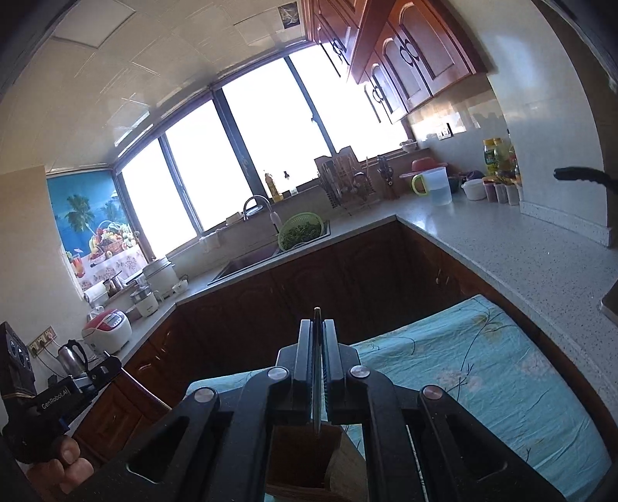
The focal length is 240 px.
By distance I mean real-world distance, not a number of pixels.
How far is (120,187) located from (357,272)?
2277 mm

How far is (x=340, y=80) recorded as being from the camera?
1.401 meters

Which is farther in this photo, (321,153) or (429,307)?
(321,153)

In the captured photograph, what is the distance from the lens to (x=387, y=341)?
431mm

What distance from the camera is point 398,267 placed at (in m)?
1.138

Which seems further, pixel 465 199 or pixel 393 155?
pixel 393 155

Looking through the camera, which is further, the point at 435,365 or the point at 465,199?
the point at 465,199

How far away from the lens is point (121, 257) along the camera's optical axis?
153.4 cm

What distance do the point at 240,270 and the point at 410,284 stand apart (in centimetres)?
91.3

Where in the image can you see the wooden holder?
(305, 460)

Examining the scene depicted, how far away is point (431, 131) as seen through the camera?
3.976 ft

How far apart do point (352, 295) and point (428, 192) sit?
24.84 inches

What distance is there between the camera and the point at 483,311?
1.192 ft

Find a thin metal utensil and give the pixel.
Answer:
[317,394]

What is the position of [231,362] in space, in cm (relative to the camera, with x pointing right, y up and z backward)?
(-55.0, -65.7, -142.7)

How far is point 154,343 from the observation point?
101.1cm

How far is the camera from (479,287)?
0.454m

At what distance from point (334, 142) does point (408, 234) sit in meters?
0.994

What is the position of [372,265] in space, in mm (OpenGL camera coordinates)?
(288, -5, -1146)
